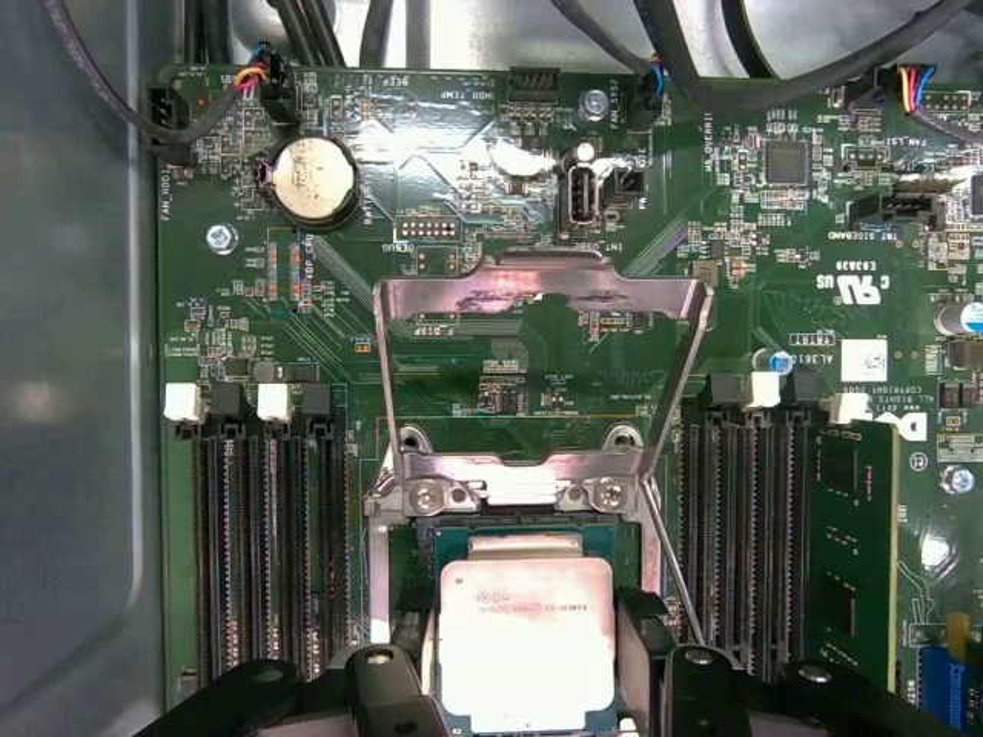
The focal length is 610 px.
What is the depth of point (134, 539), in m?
0.146
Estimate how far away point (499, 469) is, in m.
0.154
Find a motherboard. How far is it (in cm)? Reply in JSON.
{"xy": [817, 459], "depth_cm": 15.5}
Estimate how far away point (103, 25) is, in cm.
13.3
